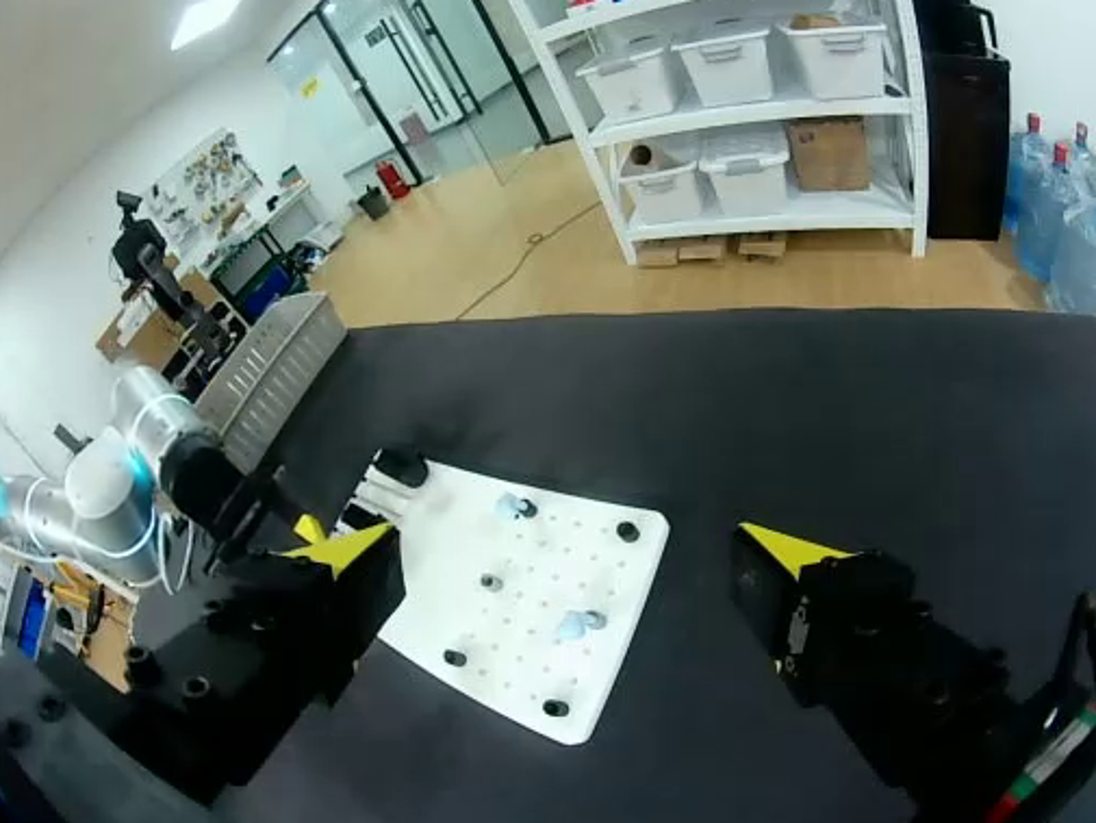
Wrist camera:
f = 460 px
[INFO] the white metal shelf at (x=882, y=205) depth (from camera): 1.28 m
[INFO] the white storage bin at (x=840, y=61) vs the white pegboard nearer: The white pegboard
